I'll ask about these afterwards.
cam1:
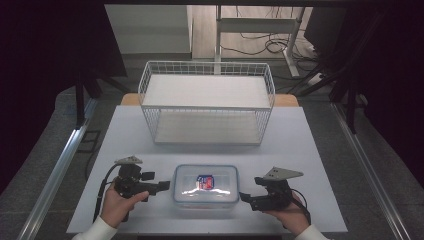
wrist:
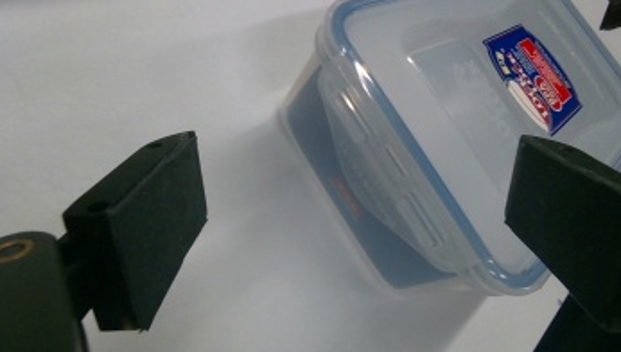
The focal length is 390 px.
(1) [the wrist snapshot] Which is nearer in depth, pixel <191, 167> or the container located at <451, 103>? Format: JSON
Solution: {"value": "pixel <191, 167>"}
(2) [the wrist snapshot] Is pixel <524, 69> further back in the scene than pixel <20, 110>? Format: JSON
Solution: {"value": true}
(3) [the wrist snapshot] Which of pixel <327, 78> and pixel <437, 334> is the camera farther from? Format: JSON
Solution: {"value": "pixel <437, 334>"}
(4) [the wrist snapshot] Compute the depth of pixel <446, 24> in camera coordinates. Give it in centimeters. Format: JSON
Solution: {"value_cm": 16}
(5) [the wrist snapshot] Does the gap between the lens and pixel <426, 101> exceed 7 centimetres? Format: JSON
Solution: {"value": true}
